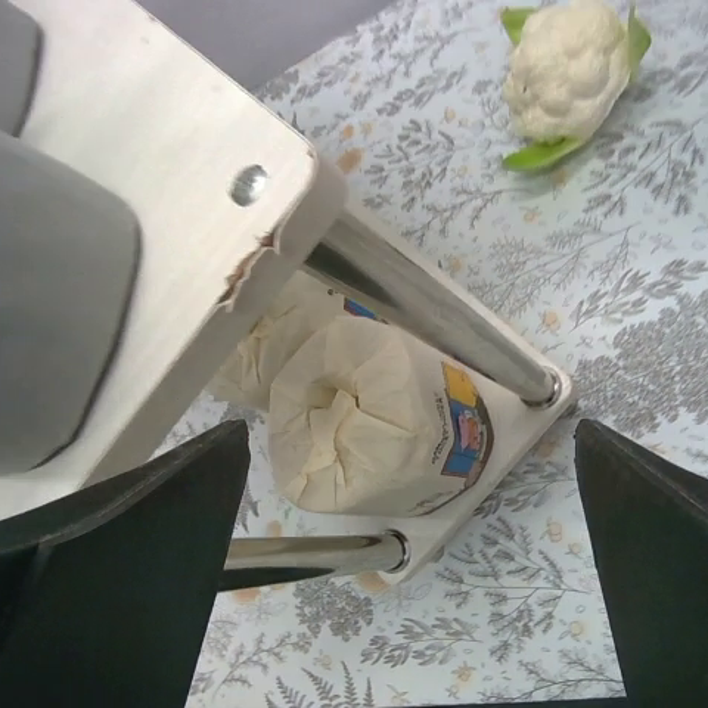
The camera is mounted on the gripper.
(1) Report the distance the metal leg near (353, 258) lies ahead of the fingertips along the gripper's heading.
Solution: About 6.5 cm.
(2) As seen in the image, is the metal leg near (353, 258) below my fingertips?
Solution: No.
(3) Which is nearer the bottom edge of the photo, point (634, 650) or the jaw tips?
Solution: Point (634, 650).
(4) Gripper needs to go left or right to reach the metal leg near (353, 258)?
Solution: Left.
